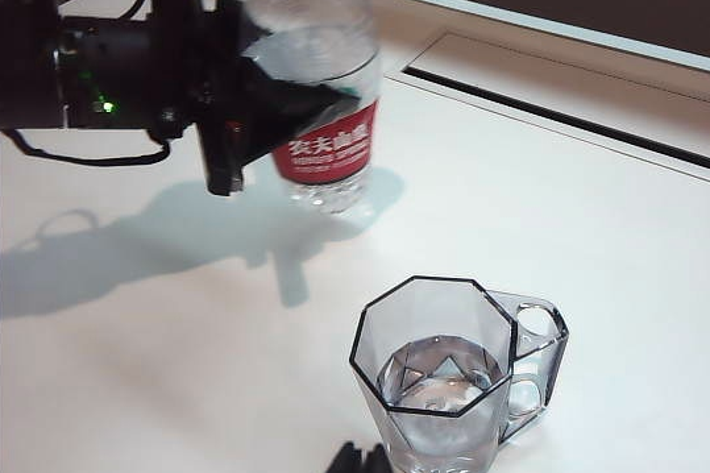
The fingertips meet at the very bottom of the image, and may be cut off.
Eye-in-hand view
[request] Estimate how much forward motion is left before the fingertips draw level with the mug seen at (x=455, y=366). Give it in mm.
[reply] Approximately 207 millimeters.
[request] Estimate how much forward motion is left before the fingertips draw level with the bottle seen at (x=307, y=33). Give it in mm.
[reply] Approximately 257 millimeters.
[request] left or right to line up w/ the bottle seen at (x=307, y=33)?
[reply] Left.
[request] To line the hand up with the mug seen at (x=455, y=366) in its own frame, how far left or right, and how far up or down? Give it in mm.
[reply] Go 24 millimeters right and 175 millimeters down.
